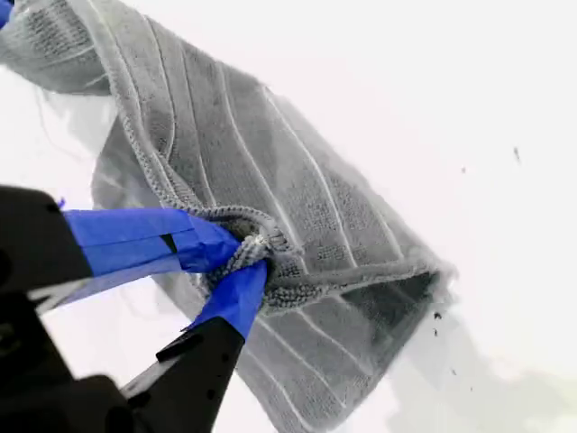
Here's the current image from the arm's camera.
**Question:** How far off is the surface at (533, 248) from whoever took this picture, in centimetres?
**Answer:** 18.3

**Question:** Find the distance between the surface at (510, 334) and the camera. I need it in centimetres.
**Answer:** 18.7

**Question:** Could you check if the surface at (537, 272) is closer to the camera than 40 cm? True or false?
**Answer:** True.

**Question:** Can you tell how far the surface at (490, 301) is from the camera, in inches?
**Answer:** 7.6

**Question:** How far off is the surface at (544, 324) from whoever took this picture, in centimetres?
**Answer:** 18.0

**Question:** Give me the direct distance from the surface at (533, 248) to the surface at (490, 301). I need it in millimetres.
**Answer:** 31

